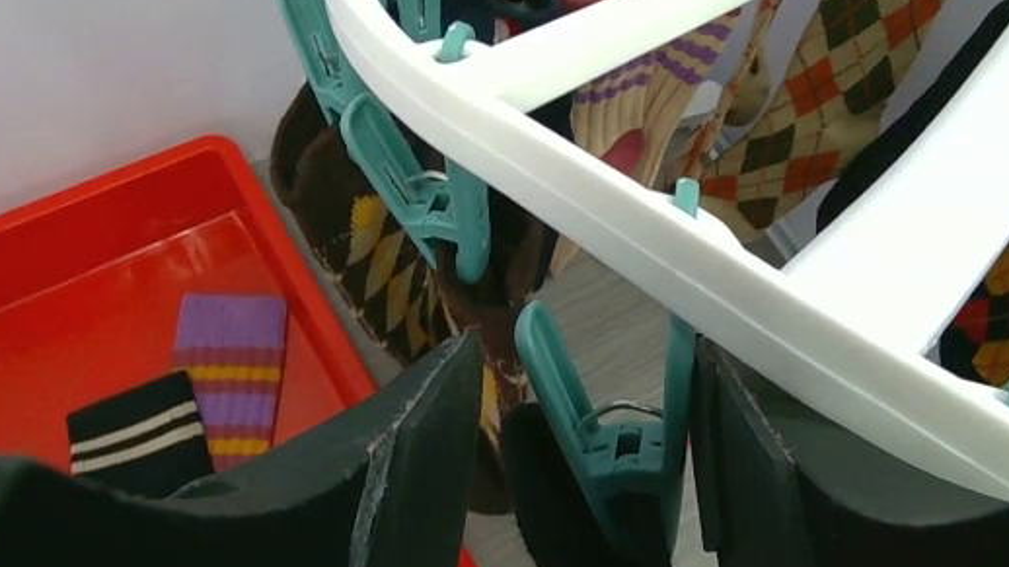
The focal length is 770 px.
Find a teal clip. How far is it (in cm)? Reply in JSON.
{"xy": [630, 454], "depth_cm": 13.8}
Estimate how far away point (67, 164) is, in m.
0.526
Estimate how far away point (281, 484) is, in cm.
7.6
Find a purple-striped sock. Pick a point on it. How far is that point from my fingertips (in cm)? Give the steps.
Where the fingertips would meet: pixel (586, 360), depth: about 14.9 cm
Purple-striped sock: pixel (232, 336), depth: about 54.4 cm
Forward = object depth - fingertip depth = 54.4 - 14.9 = 39.5 cm
Right of the fingertips: about -26.1 cm
Down from the fingertips: about 3.1 cm
Total distance = sqrt(forward^2 + right^2 + down^2) = sqrt(39.5^2 + (-26.1)^2 + 3.1^2) = 47.4 cm
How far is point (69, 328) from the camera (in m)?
0.540
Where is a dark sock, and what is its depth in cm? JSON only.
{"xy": [137, 443], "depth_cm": 48.9}
